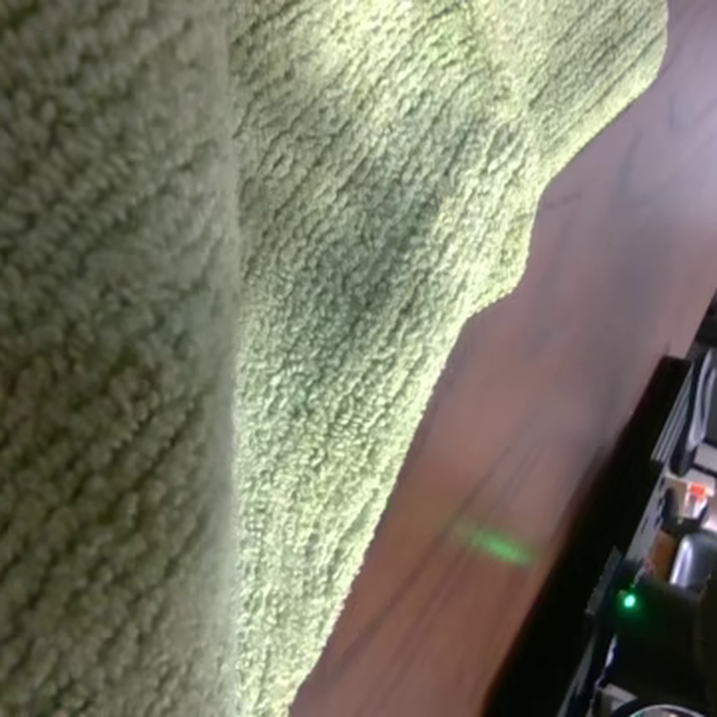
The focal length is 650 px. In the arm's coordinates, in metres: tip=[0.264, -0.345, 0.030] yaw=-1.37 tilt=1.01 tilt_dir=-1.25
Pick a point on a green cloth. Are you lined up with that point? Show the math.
Green cloth: at (144, 220)
Where the gripper would land if lowered straight down: (213, 509)
Offset right in the picture ≈ -0.014 m
Offset up in the picture ≈ 0.053 m
Picture right, in the arm's axes = (cos(yaw), sin(yaw)) = (cos(-1.37), sin(-1.37)) = (0.199, -0.980)
Picture up, in the arm's axes = (-sin(yaw), cos(yaw)) = (0.980, 0.199)
Move = offset right × picture right + offset up × picture up = -0.014 × (0.199, -0.980) + 0.053 × (0.980, 0.199) = (0.049, 0.024) m
Goal = tip + move = (0.264, -0.345) + (0.049, 0.024) = (0.313, -0.321) m
Distance to move = √(0.049² + 0.024²) = 0.055 m
Lined up (within 0.02 m)? 0.055 ≥ 0.02, so no
